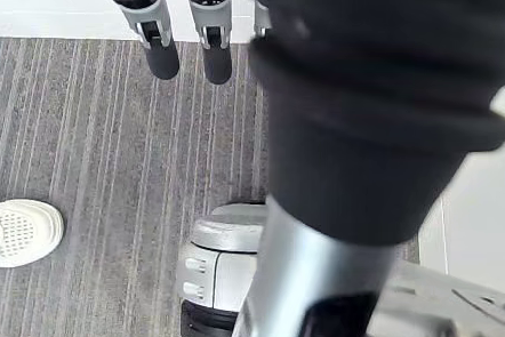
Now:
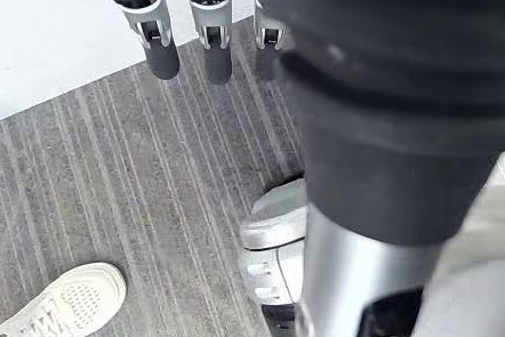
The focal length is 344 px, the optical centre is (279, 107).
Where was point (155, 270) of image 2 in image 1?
[95, 234]
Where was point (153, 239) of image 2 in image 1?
[107, 205]
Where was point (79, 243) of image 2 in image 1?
[37, 179]
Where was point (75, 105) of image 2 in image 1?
[94, 54]
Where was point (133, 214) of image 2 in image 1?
[99, 173]
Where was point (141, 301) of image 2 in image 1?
[69, 257]
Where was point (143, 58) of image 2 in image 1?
hidden
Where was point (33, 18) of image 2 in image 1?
out of view
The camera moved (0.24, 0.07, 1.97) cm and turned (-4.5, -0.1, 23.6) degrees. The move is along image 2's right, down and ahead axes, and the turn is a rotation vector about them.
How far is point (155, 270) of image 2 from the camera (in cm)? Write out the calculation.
Match in image 1: (95, 234)
Lens distortion: small
With the camera's turn undone = (95, 234) rotated by (4.5, 0.1, -23.6) degrees = (160, 265)
Disparity in x = 160 - 155 = 5 px, too small to triangulate
Estimated depth ≈ 58.6 cm
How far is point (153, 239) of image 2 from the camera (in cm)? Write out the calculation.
Match in image 1: (107, 205)
Lens distortion: small
With the camera's turn undone = (107, 205) rotated by (4.5, 0.1, -23.6) degrees = (159, 235)
Disparity in x = 159 - 153 = 6 px, too small to triangulate
Estimated depth ≈ 59.3 cm
